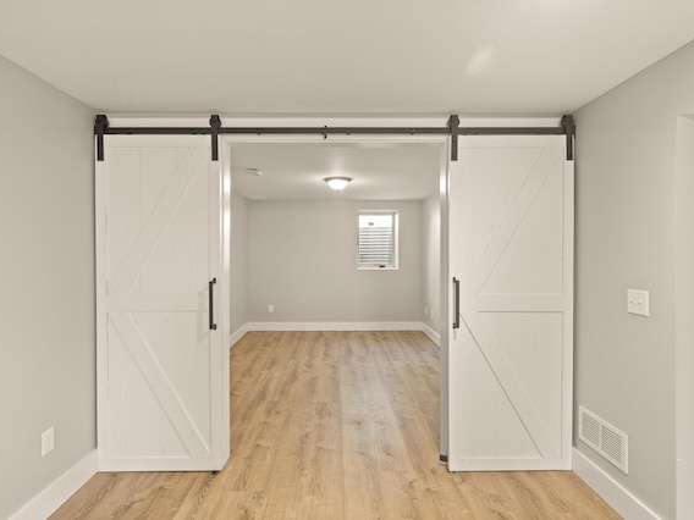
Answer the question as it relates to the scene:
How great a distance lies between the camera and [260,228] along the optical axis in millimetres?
7866

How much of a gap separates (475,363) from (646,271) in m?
1.12

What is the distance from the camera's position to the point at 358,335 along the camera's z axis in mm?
7482

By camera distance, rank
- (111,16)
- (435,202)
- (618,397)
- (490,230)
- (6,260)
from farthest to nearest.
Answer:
(435,202), (490,230), (618,397), (6,260), (111,16)

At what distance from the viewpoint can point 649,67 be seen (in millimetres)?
2148

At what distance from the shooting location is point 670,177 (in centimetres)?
203

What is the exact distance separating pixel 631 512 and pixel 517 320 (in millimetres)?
1144

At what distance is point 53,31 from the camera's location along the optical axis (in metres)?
1.80

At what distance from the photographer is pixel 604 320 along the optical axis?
252cm

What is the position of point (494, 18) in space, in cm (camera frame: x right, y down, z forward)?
(58, -96, 172)

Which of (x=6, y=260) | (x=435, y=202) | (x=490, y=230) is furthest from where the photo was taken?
(x=435, y=202)

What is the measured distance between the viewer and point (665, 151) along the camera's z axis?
81.1 inches

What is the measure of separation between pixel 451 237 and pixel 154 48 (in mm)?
1974

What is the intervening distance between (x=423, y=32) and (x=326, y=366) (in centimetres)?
433

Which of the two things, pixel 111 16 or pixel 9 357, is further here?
pixel 9 357

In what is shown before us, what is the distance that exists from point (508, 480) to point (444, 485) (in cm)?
43

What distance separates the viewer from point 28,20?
171 centimetres

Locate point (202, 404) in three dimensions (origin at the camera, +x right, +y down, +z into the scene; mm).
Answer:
(-941, 940, 2795)

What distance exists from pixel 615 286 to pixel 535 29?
1458 mm

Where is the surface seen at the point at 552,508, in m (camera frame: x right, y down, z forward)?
(1.14, 1.38, 2.40)

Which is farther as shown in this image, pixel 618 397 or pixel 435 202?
pixel 435 202

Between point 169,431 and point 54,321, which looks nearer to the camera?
point 54,321

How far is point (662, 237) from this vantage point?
2.08 m
